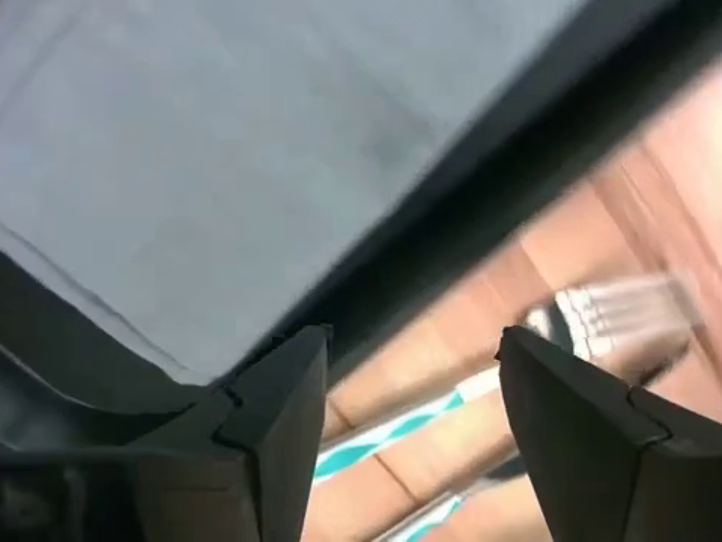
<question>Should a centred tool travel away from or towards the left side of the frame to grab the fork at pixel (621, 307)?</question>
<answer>away from</answer>
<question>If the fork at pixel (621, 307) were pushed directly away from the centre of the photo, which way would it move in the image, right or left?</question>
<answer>right</answer>
